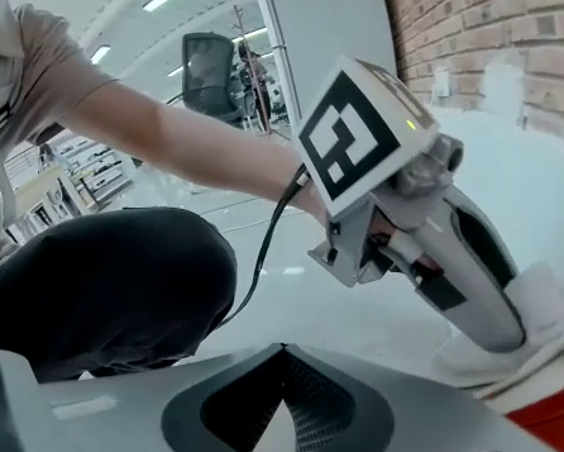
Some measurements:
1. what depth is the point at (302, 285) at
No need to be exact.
476 mm
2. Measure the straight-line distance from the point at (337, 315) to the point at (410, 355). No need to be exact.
169 mm
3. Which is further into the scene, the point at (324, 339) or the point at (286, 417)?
the point at (324, 339)
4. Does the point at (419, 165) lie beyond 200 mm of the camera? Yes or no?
no
